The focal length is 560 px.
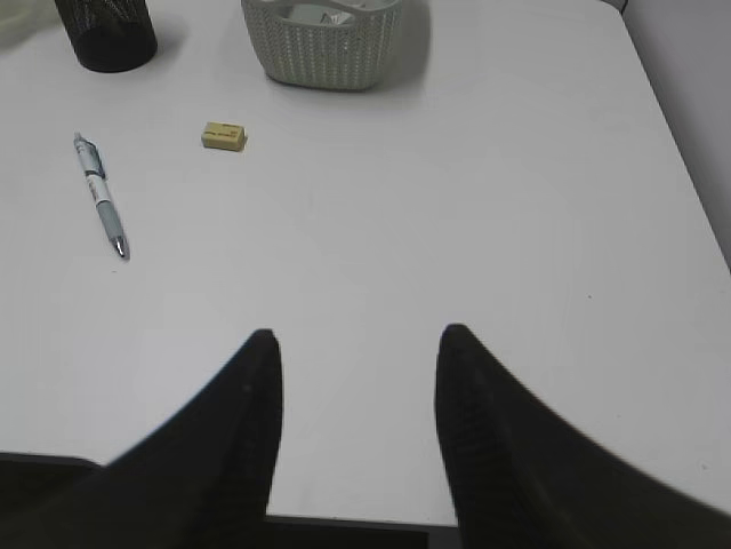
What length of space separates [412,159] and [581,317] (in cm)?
18.9

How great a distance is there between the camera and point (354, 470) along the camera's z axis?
1.049 ft

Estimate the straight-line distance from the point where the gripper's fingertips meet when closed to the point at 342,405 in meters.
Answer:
0.23

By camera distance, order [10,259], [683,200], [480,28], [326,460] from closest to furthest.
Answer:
[326,460] < [10,259] < [683,200] < [480,28]

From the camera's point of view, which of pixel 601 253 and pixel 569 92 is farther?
pixel 569 92

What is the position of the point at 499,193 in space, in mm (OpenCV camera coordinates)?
(107, -49, 457)

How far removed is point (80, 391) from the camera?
34.4 cm

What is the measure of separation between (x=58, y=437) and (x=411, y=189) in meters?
0.30

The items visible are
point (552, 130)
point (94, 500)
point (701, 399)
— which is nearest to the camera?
point (94, 500)

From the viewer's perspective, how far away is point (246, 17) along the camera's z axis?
49.1 centimetres

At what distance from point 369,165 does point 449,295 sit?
0.14m

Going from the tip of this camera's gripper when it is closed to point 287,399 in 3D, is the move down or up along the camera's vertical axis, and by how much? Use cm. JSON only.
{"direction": "down", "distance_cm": 6.4}

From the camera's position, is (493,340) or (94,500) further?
(493,340)

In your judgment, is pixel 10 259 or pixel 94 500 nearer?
pixel 94 500

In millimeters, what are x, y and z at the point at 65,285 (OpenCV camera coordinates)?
(-209, 22, 390)

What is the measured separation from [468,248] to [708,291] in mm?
171

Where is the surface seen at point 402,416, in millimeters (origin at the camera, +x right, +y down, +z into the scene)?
(21, 98, 339)

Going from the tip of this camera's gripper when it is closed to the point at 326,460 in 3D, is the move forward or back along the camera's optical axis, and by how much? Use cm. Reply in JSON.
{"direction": "forward", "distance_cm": 20.2}

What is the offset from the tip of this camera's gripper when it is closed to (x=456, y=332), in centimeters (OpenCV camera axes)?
(2.0, -0.9, -0.4)

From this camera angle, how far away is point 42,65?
1.783ft

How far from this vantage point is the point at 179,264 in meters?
0.40

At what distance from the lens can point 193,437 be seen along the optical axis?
0.08m

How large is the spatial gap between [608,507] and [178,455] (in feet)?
0.17

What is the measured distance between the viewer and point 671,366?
36.6 cm

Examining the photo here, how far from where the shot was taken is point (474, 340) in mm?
112

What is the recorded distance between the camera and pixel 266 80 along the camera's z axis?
1.775 ft
